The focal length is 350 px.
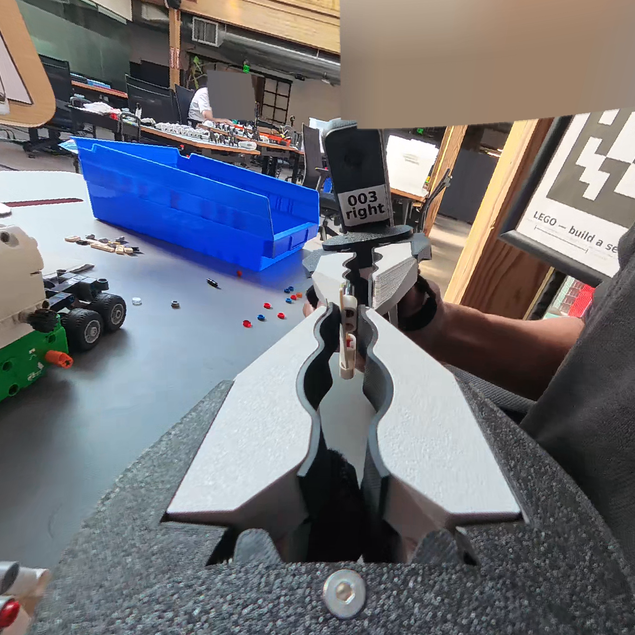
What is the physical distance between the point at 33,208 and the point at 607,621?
0.69 m

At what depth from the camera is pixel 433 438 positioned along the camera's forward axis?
2.94 inches

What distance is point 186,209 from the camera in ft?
1.67

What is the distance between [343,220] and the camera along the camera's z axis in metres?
0.31

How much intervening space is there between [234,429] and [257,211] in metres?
0.42

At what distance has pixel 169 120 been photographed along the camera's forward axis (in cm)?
388.4

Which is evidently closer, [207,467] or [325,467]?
[207,467]

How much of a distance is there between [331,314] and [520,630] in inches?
3.97

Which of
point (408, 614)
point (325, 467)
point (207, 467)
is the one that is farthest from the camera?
point (325, 467)

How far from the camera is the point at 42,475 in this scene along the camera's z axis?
185 mm

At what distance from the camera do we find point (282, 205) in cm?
66.7

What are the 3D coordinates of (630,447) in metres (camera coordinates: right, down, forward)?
(0.165, 0.068, 0.164)

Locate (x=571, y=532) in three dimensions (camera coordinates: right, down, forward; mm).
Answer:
(44, 37, 54)

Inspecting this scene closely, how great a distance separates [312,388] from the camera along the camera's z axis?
99 mm

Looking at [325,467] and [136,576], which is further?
[325,467]

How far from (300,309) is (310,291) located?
16.0 centimetres

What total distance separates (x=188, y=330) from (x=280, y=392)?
268 mm

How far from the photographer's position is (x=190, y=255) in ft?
1.70

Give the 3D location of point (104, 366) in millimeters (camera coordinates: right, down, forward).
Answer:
(-154, 37, 272)

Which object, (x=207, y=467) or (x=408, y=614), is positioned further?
(x=207, y=467)

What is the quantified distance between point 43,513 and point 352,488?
149mm

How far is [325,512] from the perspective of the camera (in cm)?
18.1

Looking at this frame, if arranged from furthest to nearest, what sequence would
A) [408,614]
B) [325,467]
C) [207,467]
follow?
[325,467] > [207,467] > [408,614]
